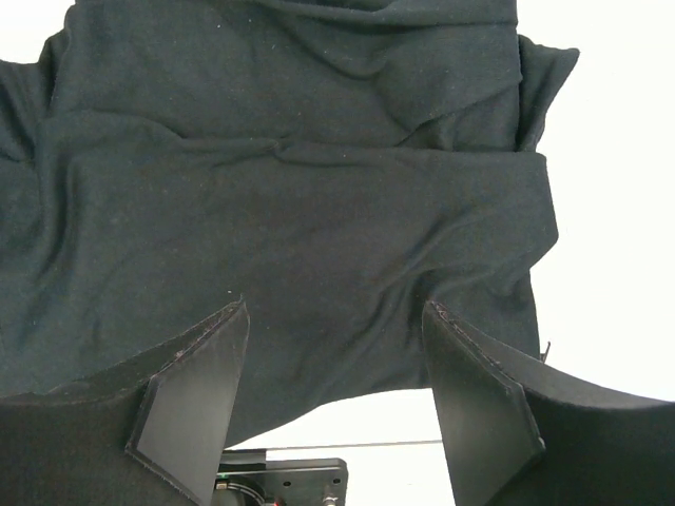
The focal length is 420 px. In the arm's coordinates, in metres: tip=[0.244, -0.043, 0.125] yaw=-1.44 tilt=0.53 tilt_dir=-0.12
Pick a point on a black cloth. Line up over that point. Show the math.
Black cloth: pixel (327, 162)
Going straight down, the gripper lands at: (311, 231)
Error right in the picture ≈ 0.009 m
Error up in the picture ≈ 0.039 m
Picture right, in the arm's axes = (cos(yaw), sin(yaw)) = (cos(-1.44), sin(-1.44)) = (0.130, -0.991)
Picture up, in the arm's axes = (-sin(yaw), cos(yaw)) = (0.991, 0.130)
Move = error right × picture right + error up × picture up = 0.009 × (0.130, -0.991) + 0.039 × (0.991, 0.130) = (0.040, -0.004) m
New position = tip + move = (0.244, -0.043) + (0.040, -0.004) = (0.284, -0.047) m
Length of the move = √(0.040² + (-0.004)²) = 0.040 m
Lined up before moving (within 0.02 m)? 0.040 ≥ 0.02, so no
